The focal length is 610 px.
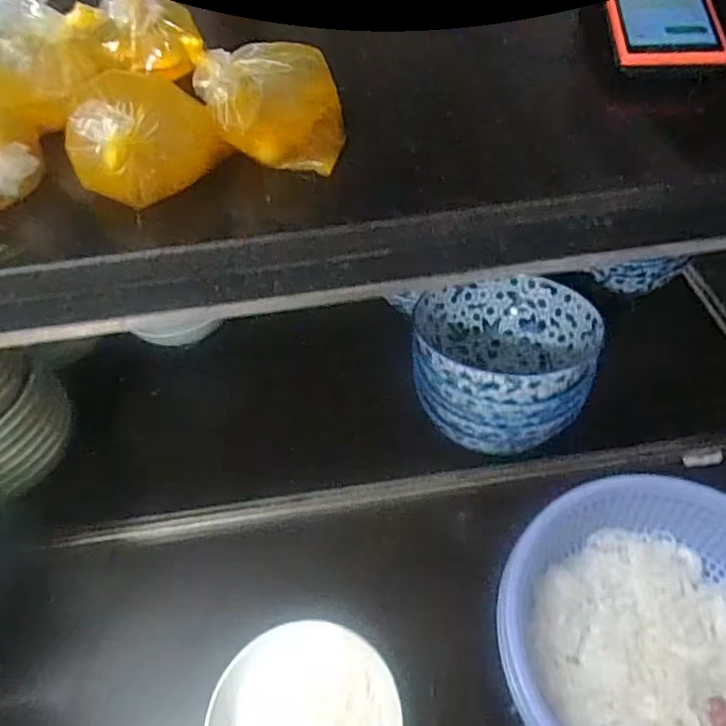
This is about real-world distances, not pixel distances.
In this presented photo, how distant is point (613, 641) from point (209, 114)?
1.908ft

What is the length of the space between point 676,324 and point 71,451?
2.798ft

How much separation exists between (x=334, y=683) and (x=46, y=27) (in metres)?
0.613

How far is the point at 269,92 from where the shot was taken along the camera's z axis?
17.29 inches

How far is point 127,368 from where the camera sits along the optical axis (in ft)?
2.677

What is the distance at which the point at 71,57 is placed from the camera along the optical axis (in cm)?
48.9

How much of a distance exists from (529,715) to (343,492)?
336 mm

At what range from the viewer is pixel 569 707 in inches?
21.33

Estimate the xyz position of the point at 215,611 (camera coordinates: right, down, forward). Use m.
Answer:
(-0.180, 0.303, 0.747)

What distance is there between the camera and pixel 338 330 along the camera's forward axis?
3.170 ft

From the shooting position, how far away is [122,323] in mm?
470

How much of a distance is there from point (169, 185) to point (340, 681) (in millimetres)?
466

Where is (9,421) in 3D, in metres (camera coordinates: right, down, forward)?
(-0.377, 0.062, 0.655)

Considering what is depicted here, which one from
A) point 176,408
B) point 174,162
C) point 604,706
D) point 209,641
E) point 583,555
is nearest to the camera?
point 174,162

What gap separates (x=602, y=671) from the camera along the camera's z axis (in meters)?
0.563

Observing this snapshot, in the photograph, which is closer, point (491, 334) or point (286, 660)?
point (286, 660)

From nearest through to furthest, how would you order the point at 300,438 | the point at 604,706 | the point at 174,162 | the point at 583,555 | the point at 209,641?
the point at 174,162 < the point at 604,706 < the point at 583,555 < the point at 209,641 < the point at 300,438

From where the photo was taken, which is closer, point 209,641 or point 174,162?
point 174,162

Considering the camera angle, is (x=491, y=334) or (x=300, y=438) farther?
(x=300, y=438)

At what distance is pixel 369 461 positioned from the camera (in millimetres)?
992

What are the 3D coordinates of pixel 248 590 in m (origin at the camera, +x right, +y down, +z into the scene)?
(-0.144, 0.288, 0.775)

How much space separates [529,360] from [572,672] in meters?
0.330

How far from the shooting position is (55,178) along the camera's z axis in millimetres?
501
